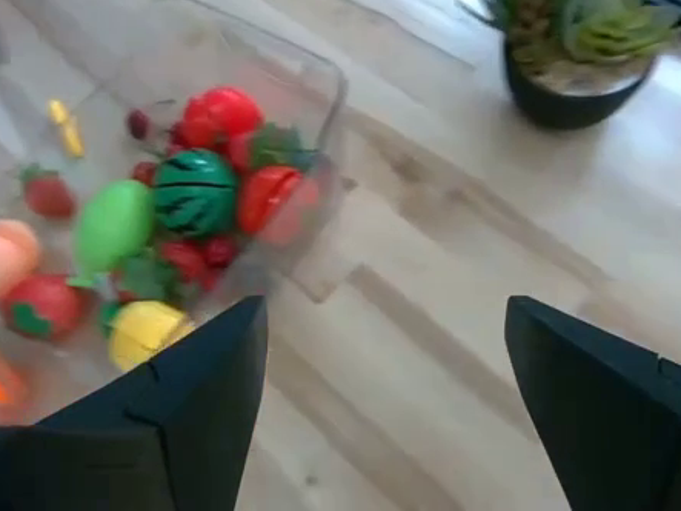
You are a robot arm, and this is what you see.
Of the two objects, the strawberry near (49, 197) and the striped green melon, the one with the shorter real length is the strawberry.
Measured along the camera's axes, the move that sends the strawberry near (49, 197) to where the striped green melon near (195, 182) is comes to 0.131 m to the right, 0.006 m up and 0.054 m back.
With the camera unmoved, the horizontal direction the produce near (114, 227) must move in to be centred is right.
